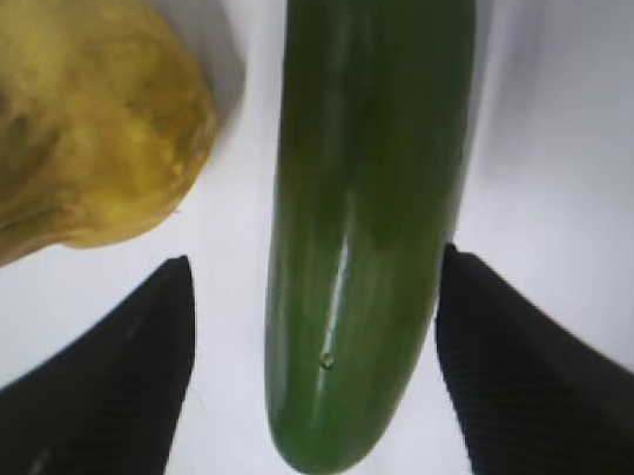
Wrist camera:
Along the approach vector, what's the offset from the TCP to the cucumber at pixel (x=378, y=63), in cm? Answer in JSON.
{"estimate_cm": 2.5}
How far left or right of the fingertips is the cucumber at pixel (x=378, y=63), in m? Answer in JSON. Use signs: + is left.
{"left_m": -0.014}
